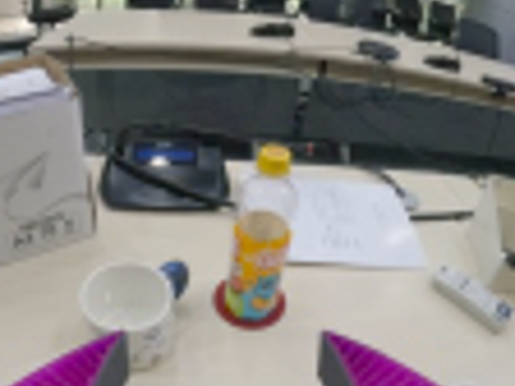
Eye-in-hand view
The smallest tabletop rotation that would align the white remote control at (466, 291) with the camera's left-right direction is 49°.
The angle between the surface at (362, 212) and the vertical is 88°.
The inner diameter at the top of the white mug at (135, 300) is 8.6 centimetres.
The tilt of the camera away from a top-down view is 57°.
